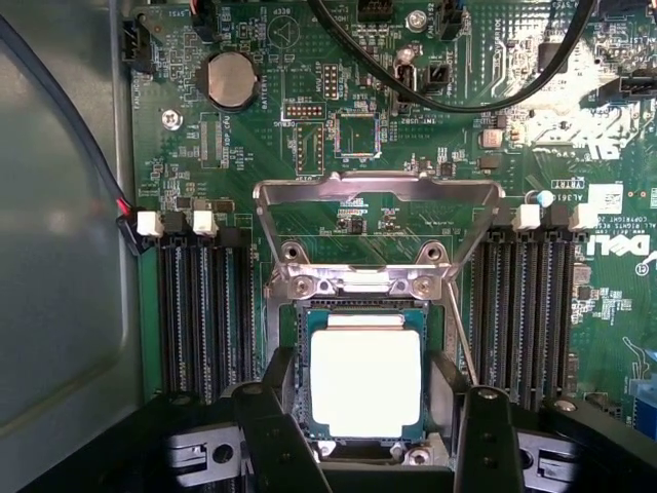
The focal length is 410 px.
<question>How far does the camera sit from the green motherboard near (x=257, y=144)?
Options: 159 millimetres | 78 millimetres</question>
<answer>159 millimetres</answer>
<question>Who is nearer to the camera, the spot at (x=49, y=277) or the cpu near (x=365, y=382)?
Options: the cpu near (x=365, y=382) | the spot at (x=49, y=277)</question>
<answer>the spot at (x=49, y=277)</answer>
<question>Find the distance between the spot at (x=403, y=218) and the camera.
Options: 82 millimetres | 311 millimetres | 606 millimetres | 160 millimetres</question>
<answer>160 millimetres</answer>
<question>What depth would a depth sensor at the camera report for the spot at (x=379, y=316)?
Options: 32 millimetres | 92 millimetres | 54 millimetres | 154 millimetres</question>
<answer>154 millimetres</answer>
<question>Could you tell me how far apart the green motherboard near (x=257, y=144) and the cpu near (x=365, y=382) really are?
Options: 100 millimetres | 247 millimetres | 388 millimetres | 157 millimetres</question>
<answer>100 millimetres</answer>
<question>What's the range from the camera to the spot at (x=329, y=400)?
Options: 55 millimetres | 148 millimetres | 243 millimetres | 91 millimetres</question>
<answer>148 millimetres</answer>
